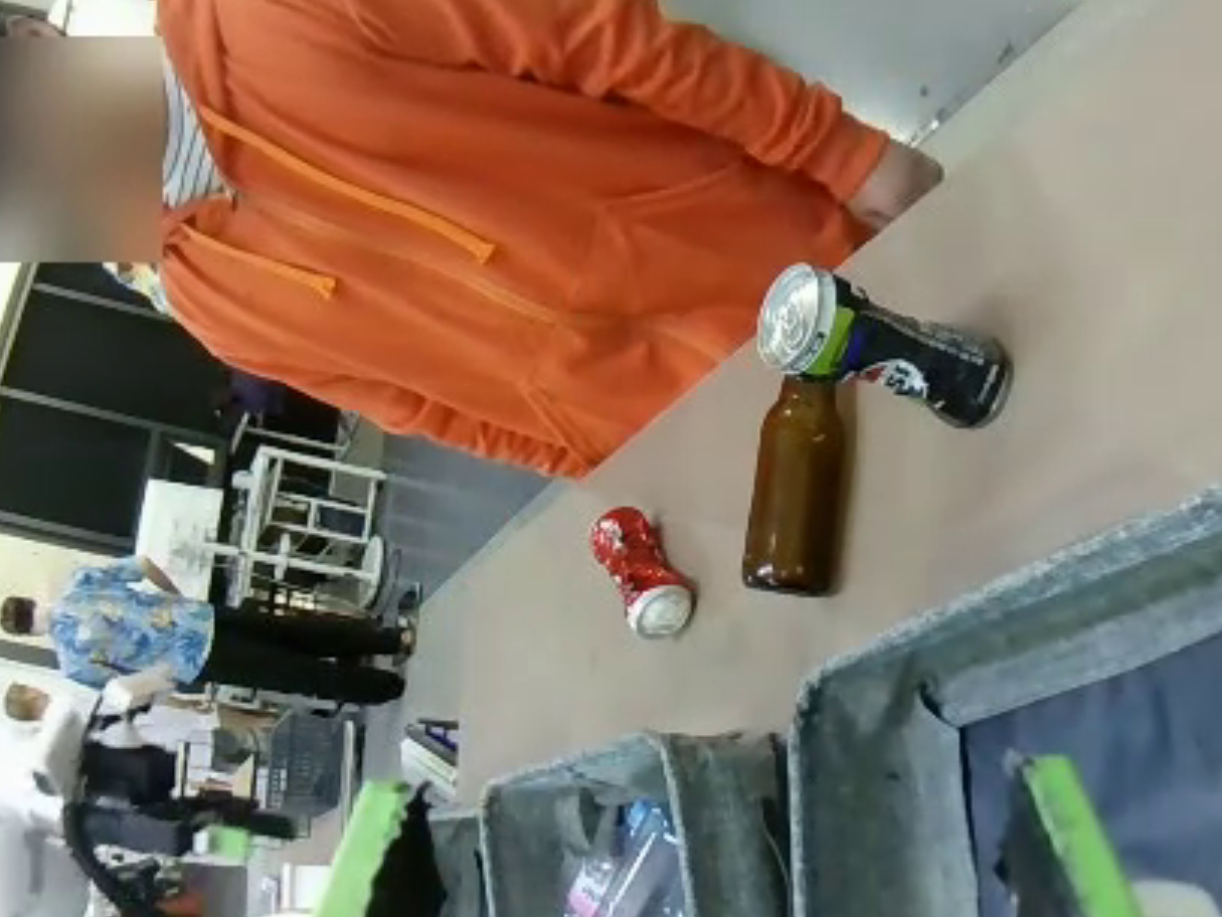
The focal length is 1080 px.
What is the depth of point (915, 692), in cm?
55.0
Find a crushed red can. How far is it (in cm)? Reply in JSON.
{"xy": [626, 541], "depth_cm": 86.5}
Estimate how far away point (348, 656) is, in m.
5.00
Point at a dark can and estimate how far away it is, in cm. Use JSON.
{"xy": [822, 330], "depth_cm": 51.8}
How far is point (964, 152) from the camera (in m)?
2.07
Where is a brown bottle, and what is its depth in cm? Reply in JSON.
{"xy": [795, 526], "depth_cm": 66.5}
